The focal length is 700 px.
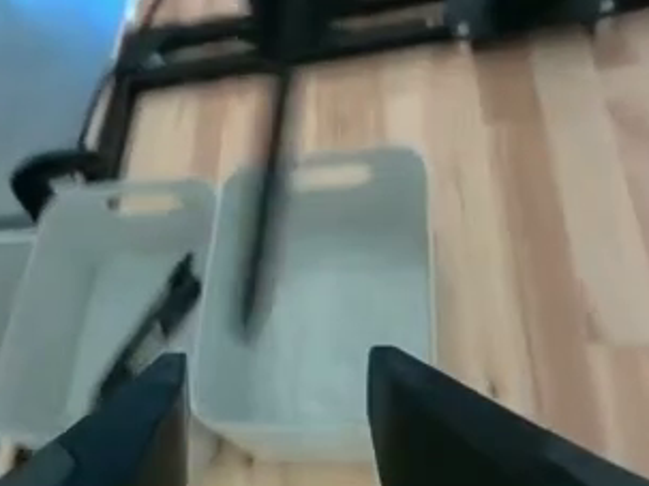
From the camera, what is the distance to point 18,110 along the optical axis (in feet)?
6.930

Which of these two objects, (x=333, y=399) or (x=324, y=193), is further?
(x=324, y=193)

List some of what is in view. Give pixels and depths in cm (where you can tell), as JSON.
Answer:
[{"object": "dark pen", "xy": [157, 322], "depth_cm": 50.6}, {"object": "bin", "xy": [322, 350], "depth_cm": 48.1}, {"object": "held pen", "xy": [266, 208]}]

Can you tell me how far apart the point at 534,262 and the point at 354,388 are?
14.8 centimetres

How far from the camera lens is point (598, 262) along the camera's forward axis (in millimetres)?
485

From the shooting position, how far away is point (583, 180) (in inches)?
20.62

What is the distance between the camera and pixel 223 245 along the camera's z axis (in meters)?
0.462

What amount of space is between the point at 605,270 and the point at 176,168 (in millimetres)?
344

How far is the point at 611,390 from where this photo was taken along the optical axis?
1.434 feet

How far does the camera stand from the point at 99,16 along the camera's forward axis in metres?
2.306

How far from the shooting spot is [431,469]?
0.085m

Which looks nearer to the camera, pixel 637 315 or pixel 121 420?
pixel 121 420

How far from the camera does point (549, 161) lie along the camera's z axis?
53.9cm

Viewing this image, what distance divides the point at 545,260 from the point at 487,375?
9.3 cm

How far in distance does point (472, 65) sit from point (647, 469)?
0.343 meters

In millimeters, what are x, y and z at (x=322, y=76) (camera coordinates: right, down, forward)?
(-5, -151, 638)

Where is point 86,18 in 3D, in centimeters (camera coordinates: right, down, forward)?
(-82.3, -78.0, 231.6)

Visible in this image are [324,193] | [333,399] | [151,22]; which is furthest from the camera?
[151,22]
